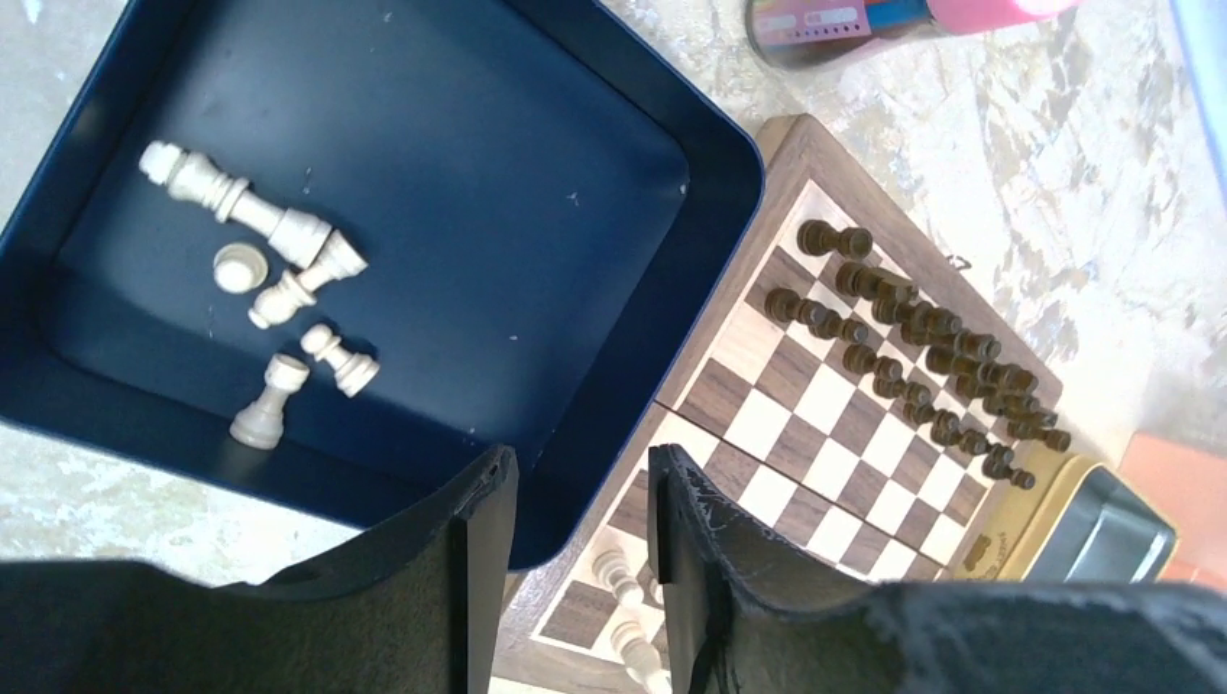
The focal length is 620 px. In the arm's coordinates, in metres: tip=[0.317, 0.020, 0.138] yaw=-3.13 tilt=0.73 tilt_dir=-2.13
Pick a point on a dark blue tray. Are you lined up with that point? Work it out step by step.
Dark blue tray: pixel (534, 177)
Where the gripper would land if lowered vertically: (471, 349)
Error right in the picture ≈ 0.029 m
Error up in the picture ≈ 0.070 m
Picture right, in the arm's axes = (cos(yaw), sin(yaw)) = (cos(-3.13), sin(-3.13)) = (-1.000, -0.012)
Picture up, in the arm's axes = (-sin(yaw), cos(yaw)) = (0.012, -1.000)
Move = error right × picture right + error up × picture up = 0.029 × (-1.000, -0.012) + 0.070 × (0.012, -1.000) = (-0.028, -0.070) m
Target = tip + move = (0.317, 0.020) + (-0.028, -0.070) = (0.289, -0.050) m
Length of the move = √((-0.028)² + (-0.070)²) = 0.075 m
Lined up (within 0.02 m)? 0.075 ≥ 0.02, so no
